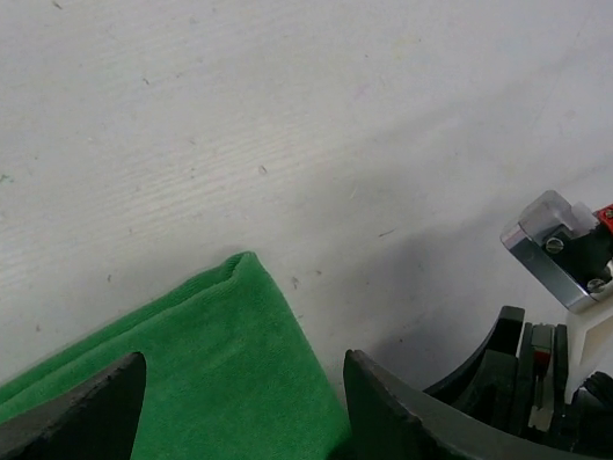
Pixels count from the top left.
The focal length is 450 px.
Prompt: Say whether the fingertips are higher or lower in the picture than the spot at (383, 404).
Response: Higher.

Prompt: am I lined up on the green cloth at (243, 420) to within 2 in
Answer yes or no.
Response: No.

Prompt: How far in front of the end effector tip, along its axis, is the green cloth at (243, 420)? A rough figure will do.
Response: 3 cm.

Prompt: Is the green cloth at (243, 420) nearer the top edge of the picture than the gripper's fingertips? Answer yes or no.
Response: No.

